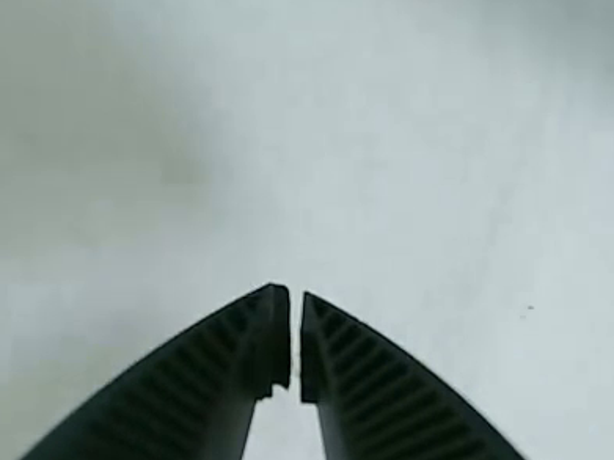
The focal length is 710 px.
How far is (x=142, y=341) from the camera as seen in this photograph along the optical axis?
15.9 centimetres

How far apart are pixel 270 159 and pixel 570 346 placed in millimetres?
85

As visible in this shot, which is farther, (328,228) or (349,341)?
(328,228)

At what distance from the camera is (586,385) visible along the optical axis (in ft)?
0.564

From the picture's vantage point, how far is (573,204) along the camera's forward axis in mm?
165

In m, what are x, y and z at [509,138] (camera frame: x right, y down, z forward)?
(0.046, -0.021, 0.161)

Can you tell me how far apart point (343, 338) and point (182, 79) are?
69 millimetres

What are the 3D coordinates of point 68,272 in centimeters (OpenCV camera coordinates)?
(-5.1, 0.9, 15.5)

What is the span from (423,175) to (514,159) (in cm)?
2.2

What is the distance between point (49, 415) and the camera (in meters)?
0.161

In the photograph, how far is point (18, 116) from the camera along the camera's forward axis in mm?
149

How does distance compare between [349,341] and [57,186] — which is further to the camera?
[57,186]

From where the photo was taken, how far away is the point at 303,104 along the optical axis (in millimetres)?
155

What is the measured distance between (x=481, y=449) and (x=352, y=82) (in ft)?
0.291

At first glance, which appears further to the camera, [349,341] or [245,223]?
[245,223]

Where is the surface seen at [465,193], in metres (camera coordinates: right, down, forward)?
(0.036, -0.008, 0.161)

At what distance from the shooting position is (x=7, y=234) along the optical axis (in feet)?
0.500

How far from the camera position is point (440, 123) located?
0.158 m

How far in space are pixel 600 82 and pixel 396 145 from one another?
0.164 ft

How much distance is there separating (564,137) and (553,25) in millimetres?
25

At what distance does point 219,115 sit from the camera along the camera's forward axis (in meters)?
0.153
